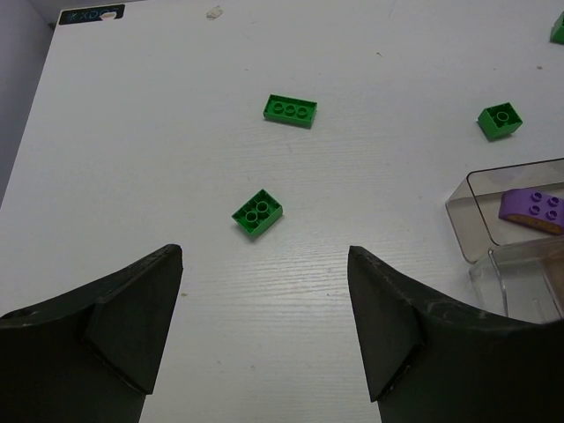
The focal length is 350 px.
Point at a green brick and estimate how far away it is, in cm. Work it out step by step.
Location: (261, 211)
Edges: (242, 228), (274, 199)
Size in pixels = sqrt((274 - 242)^2 + (228 - 199)^2) = 43 px
Actual size: about 4.8 cm
Depth = focal length * actual size / size in pixels = 350 * 4.8 / 43 = 39.1 cm
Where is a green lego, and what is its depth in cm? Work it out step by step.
Location: (500, 121)
Edges: (491, 108), (508, 135)
Size in pixels = sqrt((508 - 491)^2 + (135 - 108)^2) = 32 px
Actual size: about 3.8 cm
Depth = focal length * actual size / size in pixels = 350 * 3.8 / 32 = 41.6 cm
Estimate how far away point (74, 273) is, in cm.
39.5
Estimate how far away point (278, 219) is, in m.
0.397
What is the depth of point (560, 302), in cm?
33.6
